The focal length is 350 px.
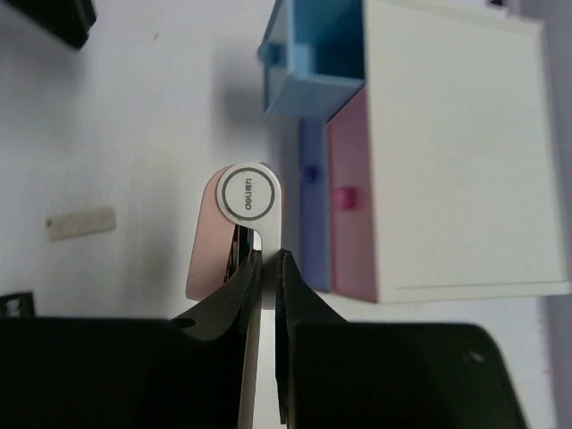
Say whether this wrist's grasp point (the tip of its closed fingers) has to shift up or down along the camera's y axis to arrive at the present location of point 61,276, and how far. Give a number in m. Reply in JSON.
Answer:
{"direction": "down", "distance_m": 0.035}

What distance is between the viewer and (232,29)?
1.286 feet

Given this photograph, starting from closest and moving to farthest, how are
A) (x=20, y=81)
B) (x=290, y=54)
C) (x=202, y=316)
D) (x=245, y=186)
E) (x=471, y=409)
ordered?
(x=471, y=409), (x=202, y=316), (x=245, y=186), (x=290, y=54), (x=20, y=81)

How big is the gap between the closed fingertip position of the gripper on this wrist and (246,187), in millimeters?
34

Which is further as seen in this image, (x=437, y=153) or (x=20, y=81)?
(x=20, y=81)

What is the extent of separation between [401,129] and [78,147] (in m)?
0.29

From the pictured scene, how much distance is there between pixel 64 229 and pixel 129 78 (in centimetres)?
16.2

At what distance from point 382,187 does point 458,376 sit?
0.21 m

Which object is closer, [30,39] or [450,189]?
[450,189]

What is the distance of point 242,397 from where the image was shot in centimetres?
7.5

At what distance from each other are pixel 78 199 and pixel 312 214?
0.721ft

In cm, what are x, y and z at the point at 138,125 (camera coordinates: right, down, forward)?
(-14.8, -9.4, 34.8)

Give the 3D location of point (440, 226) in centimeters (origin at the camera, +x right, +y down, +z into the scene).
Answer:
(10.8, 0.5, 24.5)

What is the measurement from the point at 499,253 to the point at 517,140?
94 mm

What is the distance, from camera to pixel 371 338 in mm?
33

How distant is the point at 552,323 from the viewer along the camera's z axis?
0.47m

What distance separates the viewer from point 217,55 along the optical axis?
0.38m

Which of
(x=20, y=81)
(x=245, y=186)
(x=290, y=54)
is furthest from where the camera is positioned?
(x=20, y=81)

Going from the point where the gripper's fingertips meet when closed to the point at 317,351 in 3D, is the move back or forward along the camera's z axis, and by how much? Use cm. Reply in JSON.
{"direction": "back", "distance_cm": 11.8}

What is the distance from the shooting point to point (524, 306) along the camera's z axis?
18.23 inches

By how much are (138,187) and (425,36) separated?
283 millimetres

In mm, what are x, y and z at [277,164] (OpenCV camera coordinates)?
(-10, -61, 386)

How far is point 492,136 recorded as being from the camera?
269mm

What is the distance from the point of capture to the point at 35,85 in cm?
32.6

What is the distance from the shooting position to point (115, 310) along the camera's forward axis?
12.65 inches

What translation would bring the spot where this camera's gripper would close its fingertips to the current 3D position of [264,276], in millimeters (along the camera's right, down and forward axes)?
(-3, 8, 2)

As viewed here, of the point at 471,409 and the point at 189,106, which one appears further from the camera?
the point at 189,106
